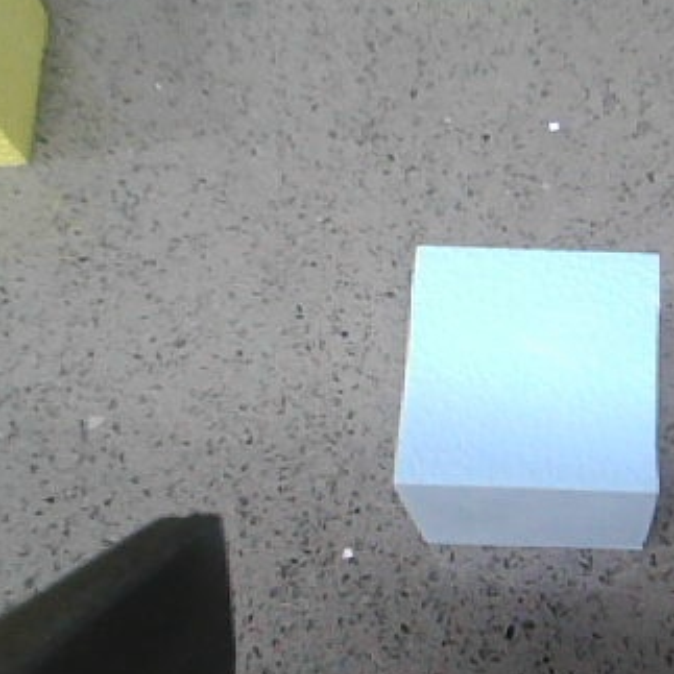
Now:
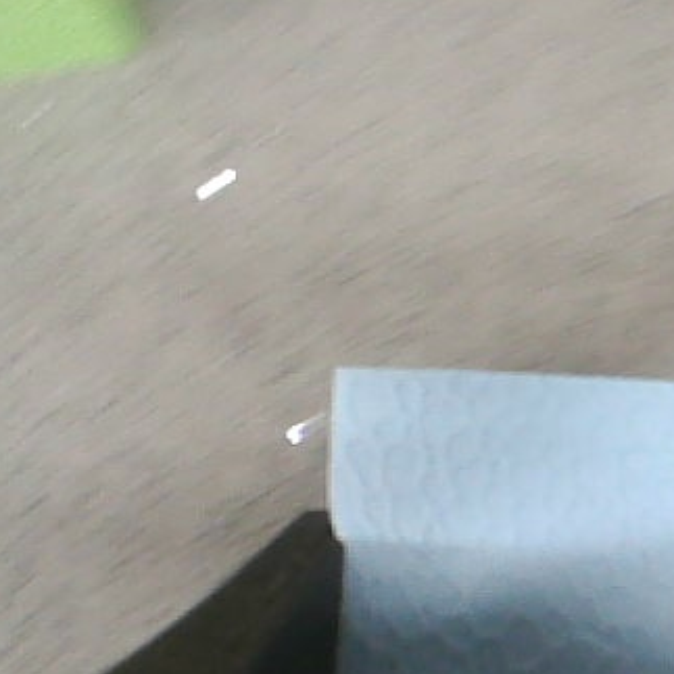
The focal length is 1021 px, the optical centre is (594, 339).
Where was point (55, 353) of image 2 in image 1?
[471, 81]
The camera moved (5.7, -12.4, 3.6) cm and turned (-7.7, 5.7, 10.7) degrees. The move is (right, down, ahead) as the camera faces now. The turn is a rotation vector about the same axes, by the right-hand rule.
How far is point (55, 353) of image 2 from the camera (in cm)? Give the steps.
Same point in image 1: (471, 81)
Lens distortion: small
With the camera's turn undone = (471, 81) rotated by (7.7, -5.7, -10.7) degrees = (297, -38)
Shift in y = -38 - 353 = -391 px
Pixels from centre = -38 - 339 = -377 px
Depth = (focal length · move down - pixels from centre · move ahead) / shift = (1021 · (-12.4) - (-377) · 3.6) / (-391) = (-12660.4 - (-1357.2)) / (-391) = -11303.2 / (-391) = 28.9 cm
